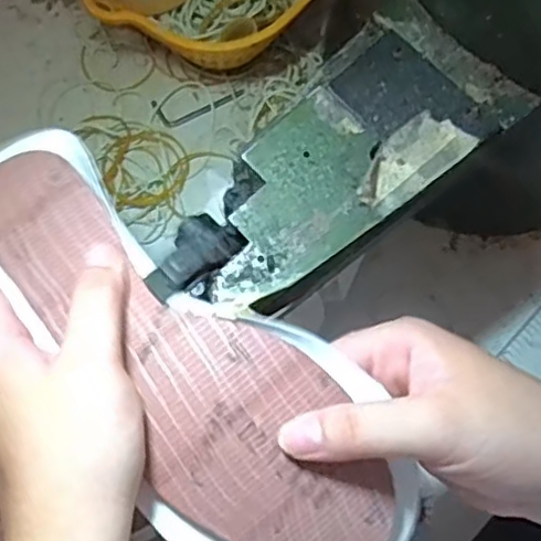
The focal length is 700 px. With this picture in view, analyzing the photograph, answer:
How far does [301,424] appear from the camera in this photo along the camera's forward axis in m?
0.283

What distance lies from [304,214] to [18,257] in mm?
130

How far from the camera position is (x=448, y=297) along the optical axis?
498 millimetres

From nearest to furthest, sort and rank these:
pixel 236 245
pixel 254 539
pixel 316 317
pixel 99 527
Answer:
1. pixel 99 527
2. pixel 254 539
3. pixel 236 245
4. pixel 316 317

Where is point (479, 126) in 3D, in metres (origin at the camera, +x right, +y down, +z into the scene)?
(0.097, -0.067, 0.328)

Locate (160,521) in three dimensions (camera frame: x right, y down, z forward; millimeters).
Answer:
(-45, 102, 288)

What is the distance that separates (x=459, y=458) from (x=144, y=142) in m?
0.334

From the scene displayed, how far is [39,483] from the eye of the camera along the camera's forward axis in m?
0.252

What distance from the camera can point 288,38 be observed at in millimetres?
540

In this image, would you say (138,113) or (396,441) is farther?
(138,113)

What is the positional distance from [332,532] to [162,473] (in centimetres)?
7.5

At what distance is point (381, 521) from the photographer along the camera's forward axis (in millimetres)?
299

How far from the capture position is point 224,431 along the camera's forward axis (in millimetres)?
285

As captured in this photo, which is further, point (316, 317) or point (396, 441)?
point (316, 317)

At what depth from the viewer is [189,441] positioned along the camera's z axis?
11.18 inches

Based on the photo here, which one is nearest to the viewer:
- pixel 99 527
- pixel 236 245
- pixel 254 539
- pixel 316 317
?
pixel 99 527

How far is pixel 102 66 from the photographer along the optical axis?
0.522 m

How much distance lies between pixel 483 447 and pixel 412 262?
0.249 m

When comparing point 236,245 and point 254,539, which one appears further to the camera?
point 236,245

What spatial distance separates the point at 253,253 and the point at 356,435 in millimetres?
91

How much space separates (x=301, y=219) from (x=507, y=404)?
0.374 feet

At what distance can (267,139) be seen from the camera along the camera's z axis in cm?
32.4

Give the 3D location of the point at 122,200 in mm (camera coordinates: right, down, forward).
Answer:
(-107, -50, 499)
